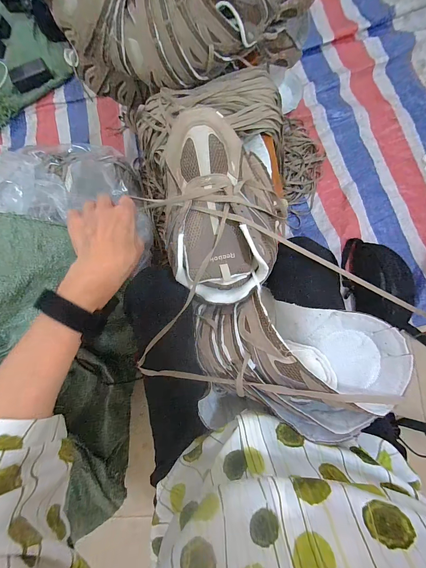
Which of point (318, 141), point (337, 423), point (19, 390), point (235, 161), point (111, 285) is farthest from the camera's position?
point (318, 141)

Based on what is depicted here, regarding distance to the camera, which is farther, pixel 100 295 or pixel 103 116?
pixel 103 116

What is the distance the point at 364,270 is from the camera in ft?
2.49

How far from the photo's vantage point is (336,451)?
290 mm

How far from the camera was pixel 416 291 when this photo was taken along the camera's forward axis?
2.326ft

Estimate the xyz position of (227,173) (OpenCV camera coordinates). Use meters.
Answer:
(0.019, -0.146, 0.338)

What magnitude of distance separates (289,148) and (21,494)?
35.35 inches

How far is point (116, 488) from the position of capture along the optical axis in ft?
1.59

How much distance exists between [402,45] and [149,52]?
32.25 inches

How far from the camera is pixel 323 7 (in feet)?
2.73

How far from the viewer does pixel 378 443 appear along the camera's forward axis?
0.33 m

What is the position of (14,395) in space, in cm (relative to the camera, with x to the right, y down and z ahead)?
(-16.3, 9.2, 21.1)

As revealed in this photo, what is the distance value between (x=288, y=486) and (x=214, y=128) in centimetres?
39.5

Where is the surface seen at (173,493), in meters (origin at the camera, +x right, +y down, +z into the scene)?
(-0.051, 0.272, 0.333)

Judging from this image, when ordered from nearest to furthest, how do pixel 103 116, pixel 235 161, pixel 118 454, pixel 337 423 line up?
pixel 337 423 < pixel 235 161 < pixel 118 454 < pixel 103 116

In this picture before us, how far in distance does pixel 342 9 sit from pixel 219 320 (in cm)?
111.9

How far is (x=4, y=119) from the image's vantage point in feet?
2.91

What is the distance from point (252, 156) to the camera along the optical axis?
0.48 meters

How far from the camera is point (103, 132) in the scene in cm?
89.6

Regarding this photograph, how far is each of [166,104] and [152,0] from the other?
0.13 metres

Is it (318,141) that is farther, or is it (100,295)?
(318,141)

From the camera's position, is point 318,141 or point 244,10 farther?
point 318,141

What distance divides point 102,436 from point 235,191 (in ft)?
1.59
